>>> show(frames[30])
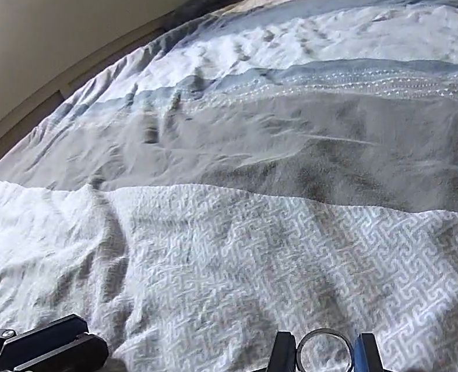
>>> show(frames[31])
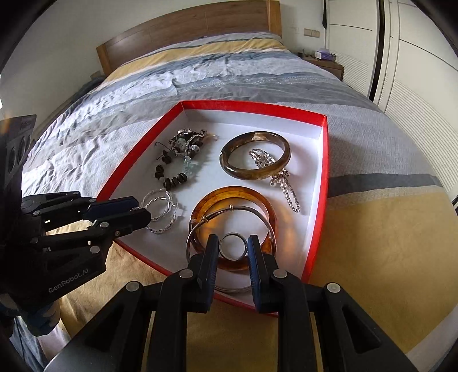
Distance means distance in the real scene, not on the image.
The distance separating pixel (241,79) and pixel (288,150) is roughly 13.8 inches.
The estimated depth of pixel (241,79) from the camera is 15.6 inches.
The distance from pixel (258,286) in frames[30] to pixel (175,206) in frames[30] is 3.9 inches.
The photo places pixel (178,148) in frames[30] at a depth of 12.9 inches.
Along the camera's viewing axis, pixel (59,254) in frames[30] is 10.5 inches out.
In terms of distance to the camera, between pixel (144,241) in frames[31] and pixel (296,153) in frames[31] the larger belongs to pixel (296,153) in frames[31].
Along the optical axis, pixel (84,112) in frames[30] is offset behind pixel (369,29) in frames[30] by 10.0 inches.
